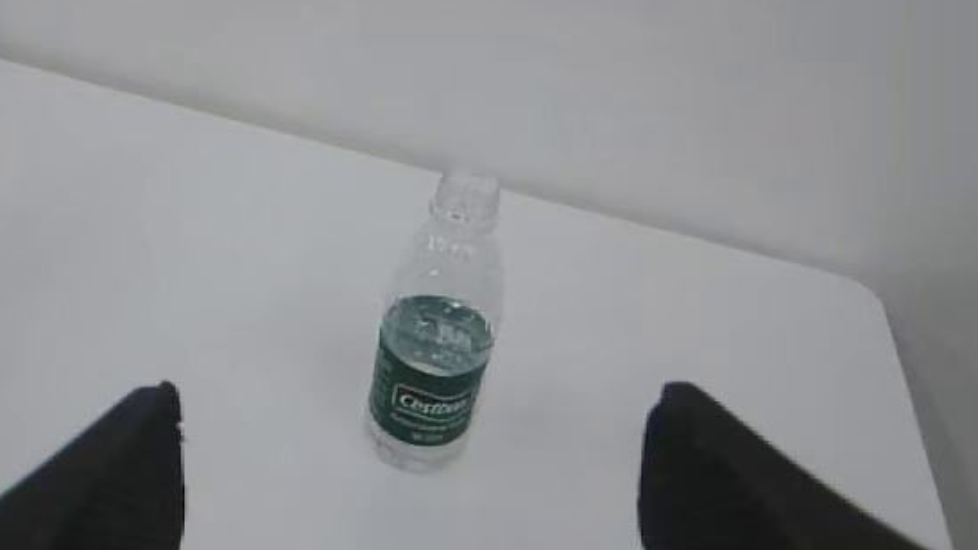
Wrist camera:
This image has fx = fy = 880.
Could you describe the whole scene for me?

A clear plastic bottle with a dark green label stands on a plain white surface with a rounded corner. Beyond the edge of the surface is a light grey background. Two dark gripper fingers reach in from the lower left and lower right.

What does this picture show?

It shows a clear plastic bottle with a green label standing on a white surface, with two black gripper fingers at the bottom of the view.

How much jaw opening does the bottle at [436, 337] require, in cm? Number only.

5.9

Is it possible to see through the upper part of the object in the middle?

Yes, its upper part is transparent.

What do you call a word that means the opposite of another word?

An antonym

